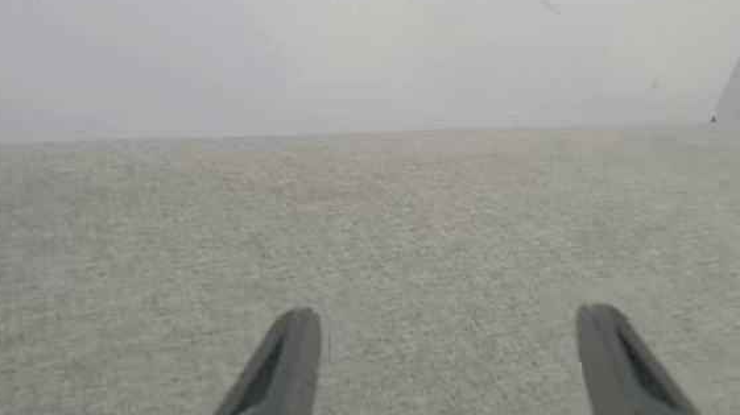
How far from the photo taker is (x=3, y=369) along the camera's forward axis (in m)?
0.143

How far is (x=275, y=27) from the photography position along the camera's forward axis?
0.407 m

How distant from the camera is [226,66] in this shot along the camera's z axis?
0.410 m

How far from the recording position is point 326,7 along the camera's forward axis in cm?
41.1

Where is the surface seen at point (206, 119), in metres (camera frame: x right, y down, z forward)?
(-0.102, -0.056, 0.423)

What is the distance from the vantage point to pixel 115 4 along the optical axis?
14.56 inches

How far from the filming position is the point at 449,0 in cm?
43.7

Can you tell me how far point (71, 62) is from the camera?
37.9 cm

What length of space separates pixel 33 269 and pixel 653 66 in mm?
510

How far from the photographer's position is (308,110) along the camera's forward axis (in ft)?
1.463

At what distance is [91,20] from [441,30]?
21.4 cm

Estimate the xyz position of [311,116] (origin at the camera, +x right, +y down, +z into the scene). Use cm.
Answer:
(-3.9, -6.2, 44.9)

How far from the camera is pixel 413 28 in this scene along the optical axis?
440mm

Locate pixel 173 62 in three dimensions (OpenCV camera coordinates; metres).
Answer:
(-0.115, -0.086, 0.399)
